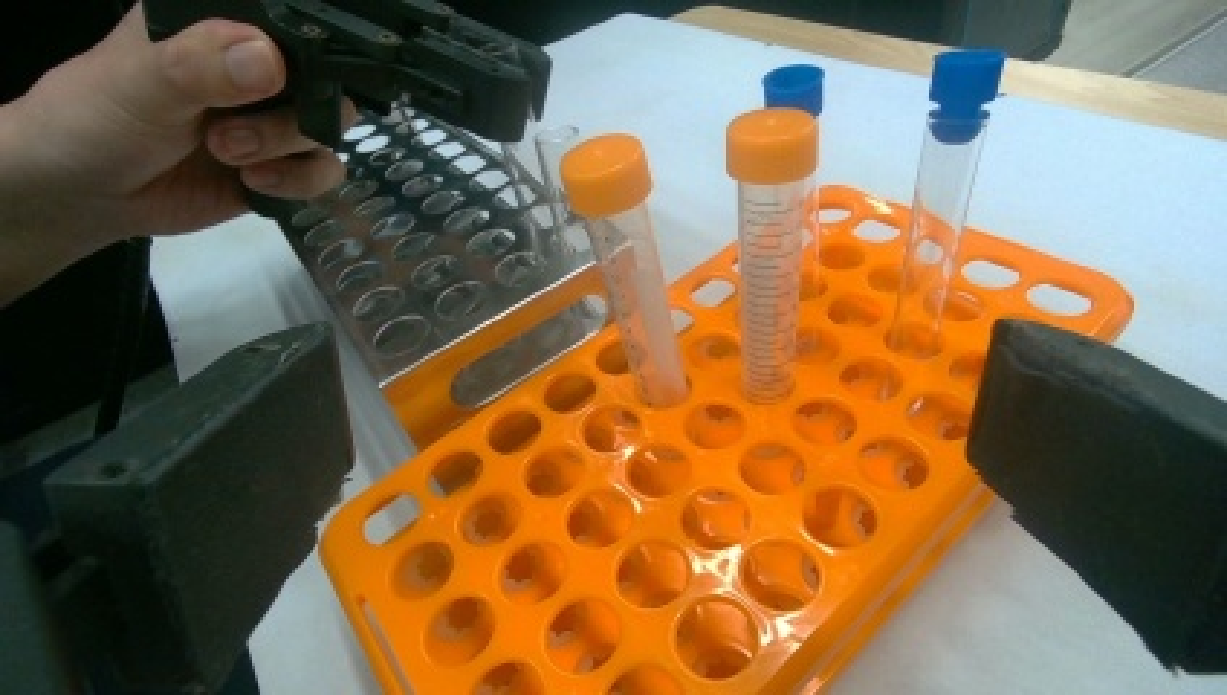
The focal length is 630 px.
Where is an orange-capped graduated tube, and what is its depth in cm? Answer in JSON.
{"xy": [606, 175], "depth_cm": 14.3}
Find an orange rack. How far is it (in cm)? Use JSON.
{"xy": [612, 545], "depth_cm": 16.5}
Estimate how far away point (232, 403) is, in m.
0.06
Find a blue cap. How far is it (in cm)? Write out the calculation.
Location: (965, 85)
Edge pixels: (966, 50), (966, 137)
Size in the image = 137 - 50 = 87 px
Actual size ≈ 2.1 cm
Distance from the camera = focal length × actual size / size in the image = 630 × 2.1 / 87 = 15.2 cm
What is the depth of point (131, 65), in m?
0.21
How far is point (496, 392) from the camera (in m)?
0.22
